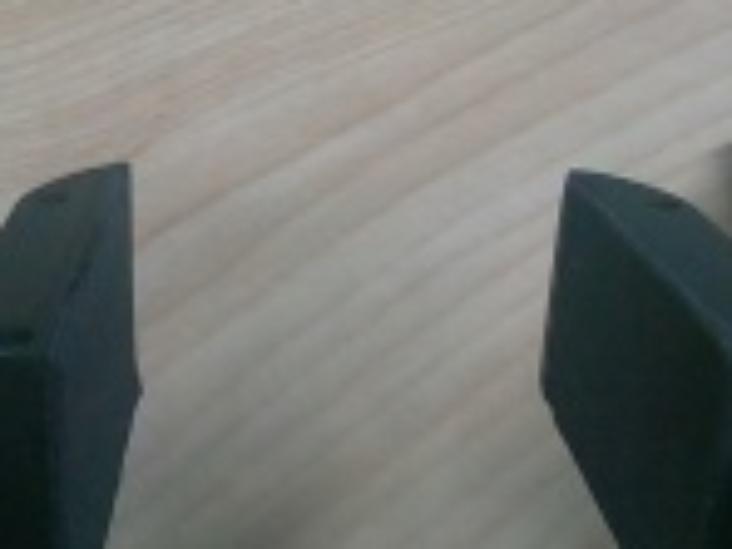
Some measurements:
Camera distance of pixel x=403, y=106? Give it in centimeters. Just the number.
18.1
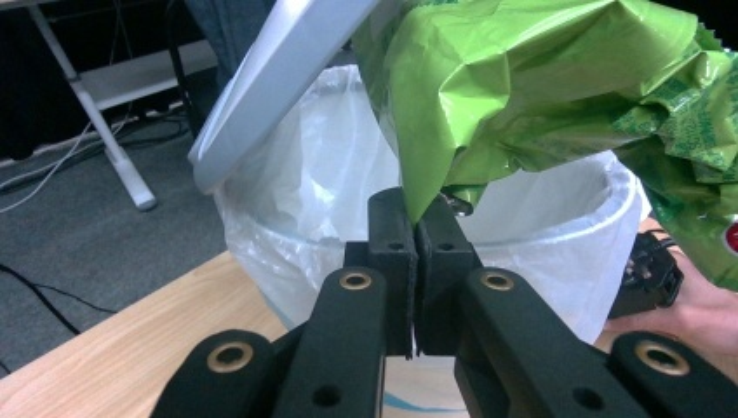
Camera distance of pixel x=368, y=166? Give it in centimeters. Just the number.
30.1
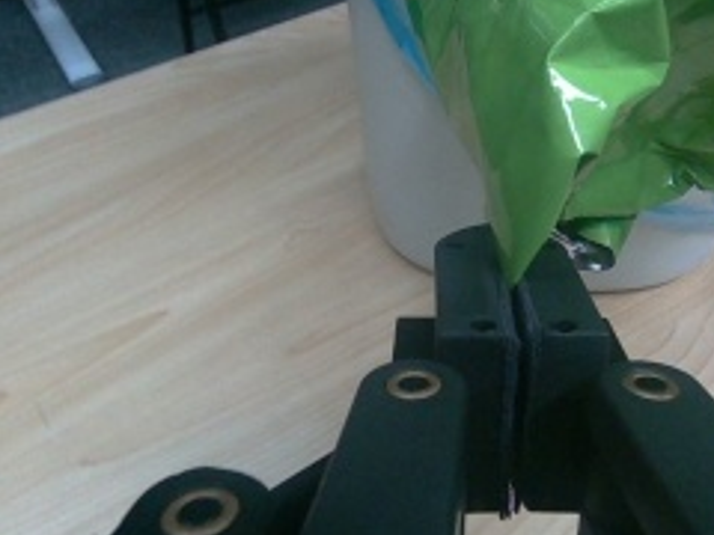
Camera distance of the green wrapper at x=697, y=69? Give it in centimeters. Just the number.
8.7
